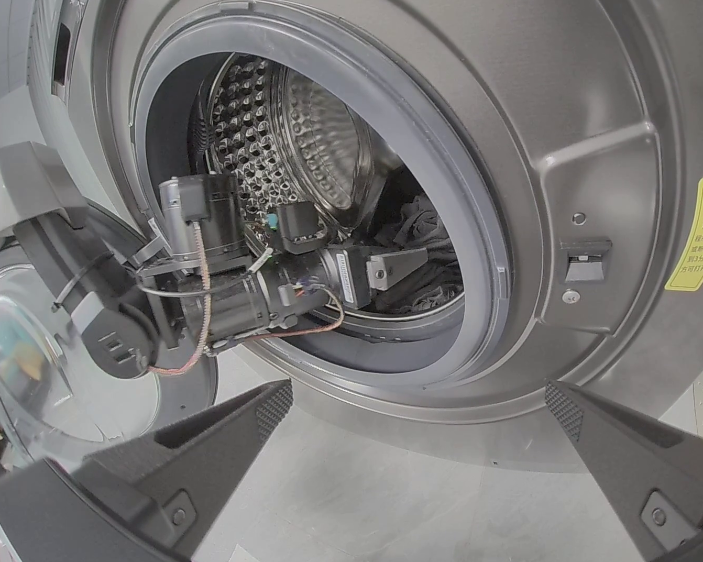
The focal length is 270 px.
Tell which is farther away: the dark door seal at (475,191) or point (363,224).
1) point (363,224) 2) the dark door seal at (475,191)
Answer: 1
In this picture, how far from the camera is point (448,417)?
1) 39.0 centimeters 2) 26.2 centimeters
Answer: 2
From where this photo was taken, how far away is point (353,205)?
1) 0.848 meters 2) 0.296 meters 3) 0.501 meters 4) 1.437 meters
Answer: 3
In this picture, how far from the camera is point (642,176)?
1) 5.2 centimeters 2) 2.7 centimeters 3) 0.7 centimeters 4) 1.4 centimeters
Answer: 1
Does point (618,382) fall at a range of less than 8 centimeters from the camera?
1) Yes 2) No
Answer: 2
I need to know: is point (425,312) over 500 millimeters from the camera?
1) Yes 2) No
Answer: 2
